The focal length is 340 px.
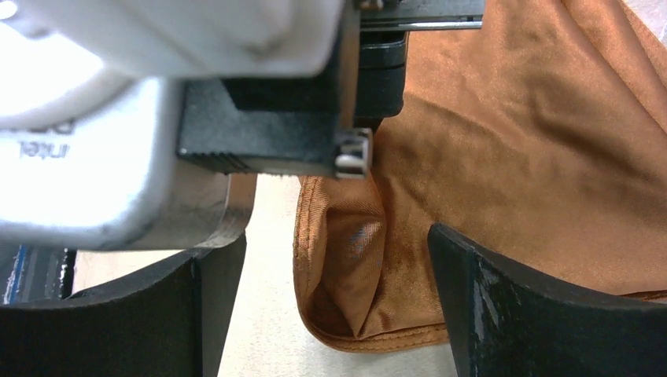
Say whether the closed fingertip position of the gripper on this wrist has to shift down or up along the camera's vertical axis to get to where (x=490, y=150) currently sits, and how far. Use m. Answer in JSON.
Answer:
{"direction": "up", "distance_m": 0.038}

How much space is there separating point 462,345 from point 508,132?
0.380ft

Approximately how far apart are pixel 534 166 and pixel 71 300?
0.181 metres

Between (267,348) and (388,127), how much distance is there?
0.141 metres

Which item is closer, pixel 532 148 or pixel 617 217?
pixel 617 217

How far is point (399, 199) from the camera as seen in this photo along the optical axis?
182 millimetres

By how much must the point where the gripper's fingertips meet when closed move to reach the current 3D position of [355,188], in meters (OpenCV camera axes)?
(0.008, -0.017, -0.003)

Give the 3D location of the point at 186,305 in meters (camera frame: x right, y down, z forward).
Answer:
(-0.042, 0.030, 0.092)

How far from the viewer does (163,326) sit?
0.263 feet

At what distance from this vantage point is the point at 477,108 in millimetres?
188

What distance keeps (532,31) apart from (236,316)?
0.238m

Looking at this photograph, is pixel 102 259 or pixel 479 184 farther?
pixel 102 259

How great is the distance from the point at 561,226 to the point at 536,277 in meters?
0.081

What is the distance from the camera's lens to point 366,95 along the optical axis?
0.281 feet

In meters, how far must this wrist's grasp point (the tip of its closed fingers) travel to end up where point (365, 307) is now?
0.045

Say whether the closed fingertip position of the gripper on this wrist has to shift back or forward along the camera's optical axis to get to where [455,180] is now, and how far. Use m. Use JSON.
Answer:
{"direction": "forward", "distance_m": 0.028}

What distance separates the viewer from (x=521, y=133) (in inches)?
6.84

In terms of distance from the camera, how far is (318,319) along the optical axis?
0.164 meters

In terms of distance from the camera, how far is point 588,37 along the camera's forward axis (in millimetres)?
179

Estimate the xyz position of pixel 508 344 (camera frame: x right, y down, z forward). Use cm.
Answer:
(4.0, 3.6, 8.0)

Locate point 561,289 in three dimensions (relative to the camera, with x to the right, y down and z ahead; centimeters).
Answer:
(5.0, 2.1, 7.6)

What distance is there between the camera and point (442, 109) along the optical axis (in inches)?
7.56

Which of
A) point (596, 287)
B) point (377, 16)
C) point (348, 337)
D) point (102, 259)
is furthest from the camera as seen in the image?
point (102, 259)

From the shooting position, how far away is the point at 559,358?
0.204ft

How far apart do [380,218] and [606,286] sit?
0.095 meters

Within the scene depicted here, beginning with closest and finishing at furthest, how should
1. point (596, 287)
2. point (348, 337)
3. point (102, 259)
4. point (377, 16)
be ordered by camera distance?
point (377, 16) → point (596, 287) → point (348, 337) → point (102, 259)
